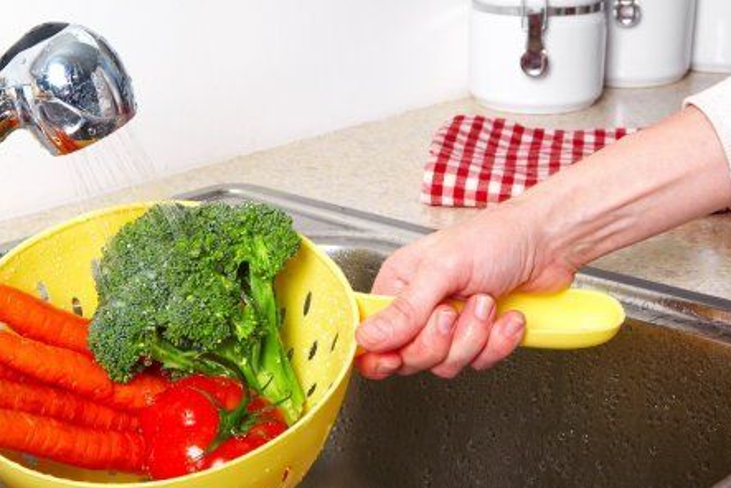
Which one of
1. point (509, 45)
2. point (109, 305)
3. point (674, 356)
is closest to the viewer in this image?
point (109, 305)

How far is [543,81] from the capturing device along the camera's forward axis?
1.64 metres

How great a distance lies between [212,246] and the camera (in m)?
0.89

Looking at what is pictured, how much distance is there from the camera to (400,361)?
0.91m

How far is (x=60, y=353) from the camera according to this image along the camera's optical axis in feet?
2.89

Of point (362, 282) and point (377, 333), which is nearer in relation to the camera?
point (377, 333)

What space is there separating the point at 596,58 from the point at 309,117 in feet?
1.27

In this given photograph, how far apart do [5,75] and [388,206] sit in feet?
2.08

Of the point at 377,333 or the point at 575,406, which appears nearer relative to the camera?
the point at 377,333

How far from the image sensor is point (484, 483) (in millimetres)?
1134

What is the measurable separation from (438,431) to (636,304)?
0.22 meters

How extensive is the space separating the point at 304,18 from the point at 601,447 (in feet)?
2.19

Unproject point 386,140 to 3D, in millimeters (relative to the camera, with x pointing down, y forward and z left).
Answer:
(-123, 1558, -25)

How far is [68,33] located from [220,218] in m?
0.23

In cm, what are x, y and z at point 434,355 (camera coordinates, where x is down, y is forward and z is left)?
(8, 91, -5)

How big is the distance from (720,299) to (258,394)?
388 millimetres

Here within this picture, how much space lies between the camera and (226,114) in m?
1.45

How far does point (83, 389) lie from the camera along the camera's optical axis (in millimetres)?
883

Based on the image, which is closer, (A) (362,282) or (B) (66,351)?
(B) (66,351)

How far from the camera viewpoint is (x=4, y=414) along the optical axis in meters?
0.80

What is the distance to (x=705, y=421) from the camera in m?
1.01

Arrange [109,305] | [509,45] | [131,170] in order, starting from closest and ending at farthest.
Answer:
1. [109,305]
2. [131,170]
3. [509,45]

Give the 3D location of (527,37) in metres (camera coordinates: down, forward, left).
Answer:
(-0.25, 1.61, -0.20)
